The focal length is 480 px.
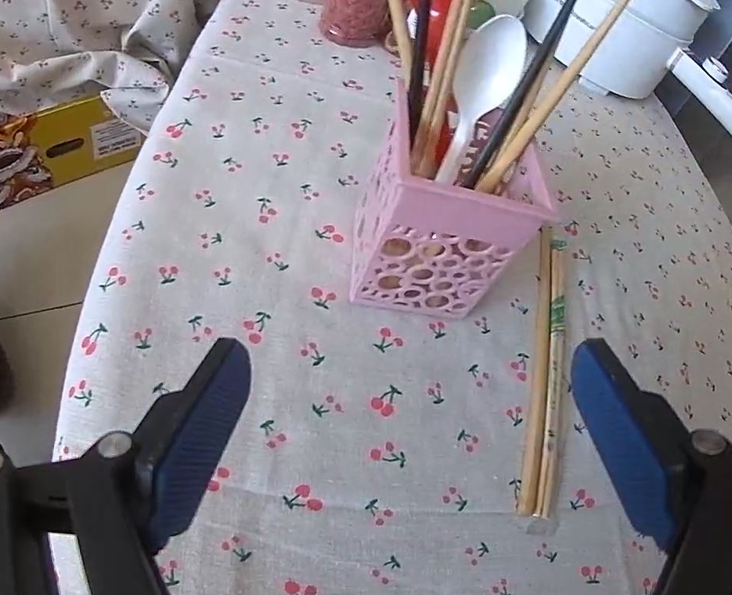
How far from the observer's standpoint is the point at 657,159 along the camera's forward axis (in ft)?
1.515

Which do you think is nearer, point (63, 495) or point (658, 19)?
point (63, 495)

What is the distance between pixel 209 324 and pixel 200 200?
0.082 meters

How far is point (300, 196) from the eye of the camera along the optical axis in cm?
29.5

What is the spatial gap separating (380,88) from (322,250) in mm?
176

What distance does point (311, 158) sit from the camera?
1.026 ft

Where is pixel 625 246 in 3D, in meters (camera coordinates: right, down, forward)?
(0.216, -0.037, 0.361)

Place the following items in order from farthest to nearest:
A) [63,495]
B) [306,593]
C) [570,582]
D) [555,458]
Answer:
[555,458] → [570,582] → [306,593] → [63,495]

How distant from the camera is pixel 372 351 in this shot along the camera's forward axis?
25.5 centimetres

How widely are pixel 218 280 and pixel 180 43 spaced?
433mm

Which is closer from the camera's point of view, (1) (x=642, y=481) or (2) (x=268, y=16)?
(1) (x=642, y=481)

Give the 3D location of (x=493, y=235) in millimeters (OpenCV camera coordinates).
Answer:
(58, -28, 212)

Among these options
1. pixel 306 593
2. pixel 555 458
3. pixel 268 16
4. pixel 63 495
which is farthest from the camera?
pixel 268 16

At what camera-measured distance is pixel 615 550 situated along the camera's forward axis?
0.720 feet

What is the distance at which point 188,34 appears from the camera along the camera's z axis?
509mm

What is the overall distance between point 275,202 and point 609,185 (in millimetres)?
310

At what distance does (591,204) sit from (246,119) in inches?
11.45

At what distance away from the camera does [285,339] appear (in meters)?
0.244

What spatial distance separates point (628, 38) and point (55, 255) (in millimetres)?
748

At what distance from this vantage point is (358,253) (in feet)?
0.870

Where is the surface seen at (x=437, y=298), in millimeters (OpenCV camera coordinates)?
(39, 1, 264)

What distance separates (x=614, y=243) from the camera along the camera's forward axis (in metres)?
0.359

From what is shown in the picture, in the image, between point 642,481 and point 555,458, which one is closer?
point 642,481
